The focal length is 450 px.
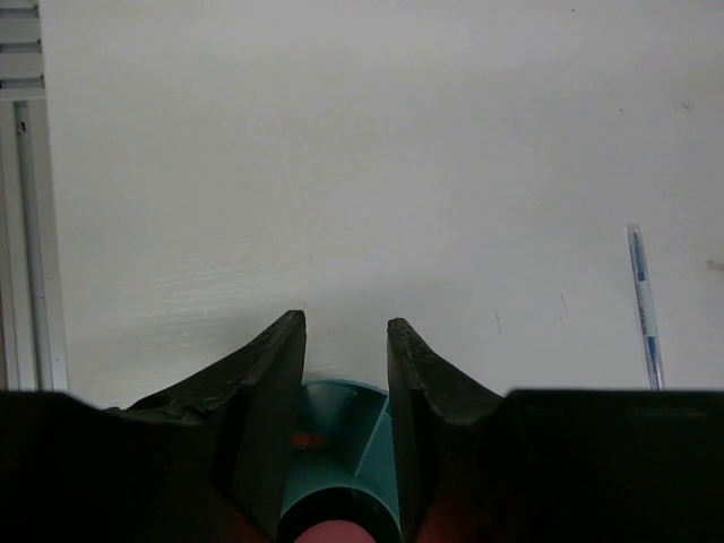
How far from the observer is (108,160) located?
0.31 metres

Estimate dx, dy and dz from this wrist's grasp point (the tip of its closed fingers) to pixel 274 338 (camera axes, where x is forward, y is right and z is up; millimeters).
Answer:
(-31, -17, 0)

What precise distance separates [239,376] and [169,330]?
0.756ft

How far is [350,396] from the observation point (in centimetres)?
23.2

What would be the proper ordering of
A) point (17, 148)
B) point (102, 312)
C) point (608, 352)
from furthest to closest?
point (608, 352) > point (17, 148) > point (102, 312)

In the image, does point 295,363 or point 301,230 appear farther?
point 301,230

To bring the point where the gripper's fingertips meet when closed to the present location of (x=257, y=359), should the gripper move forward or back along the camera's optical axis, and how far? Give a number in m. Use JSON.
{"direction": "back", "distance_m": 0.048}

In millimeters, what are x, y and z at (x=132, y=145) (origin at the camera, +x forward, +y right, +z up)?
(316, -164, 93)

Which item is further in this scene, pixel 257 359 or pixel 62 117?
pixel 62 117

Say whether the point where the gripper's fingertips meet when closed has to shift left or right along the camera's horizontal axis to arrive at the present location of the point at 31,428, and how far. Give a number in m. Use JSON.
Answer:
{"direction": "left", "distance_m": 0.020}

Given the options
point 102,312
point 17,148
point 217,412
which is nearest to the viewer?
point 217,412

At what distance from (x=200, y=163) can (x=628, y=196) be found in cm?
37.3

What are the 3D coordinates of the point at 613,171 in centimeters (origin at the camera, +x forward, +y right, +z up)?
(40.9, 23.3, 9.6)

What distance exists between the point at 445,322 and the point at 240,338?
0.497 feet

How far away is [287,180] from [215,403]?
27.9cm

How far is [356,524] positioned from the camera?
17.9 cm

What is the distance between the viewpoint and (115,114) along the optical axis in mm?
318

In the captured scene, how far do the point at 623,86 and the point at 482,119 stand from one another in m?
0.17

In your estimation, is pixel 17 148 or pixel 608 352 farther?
pixel 608 352

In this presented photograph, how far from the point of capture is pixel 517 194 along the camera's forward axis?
1.245 ft

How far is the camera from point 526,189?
383mm

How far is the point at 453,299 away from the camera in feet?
1.14

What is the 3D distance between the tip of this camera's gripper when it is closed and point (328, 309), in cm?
17.5

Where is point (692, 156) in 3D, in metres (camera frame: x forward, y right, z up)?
(0.435, 0.328, 0.118)

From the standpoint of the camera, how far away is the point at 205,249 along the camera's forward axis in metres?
0.31

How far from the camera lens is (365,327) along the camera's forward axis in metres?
0.33

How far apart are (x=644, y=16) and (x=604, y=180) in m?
0.20
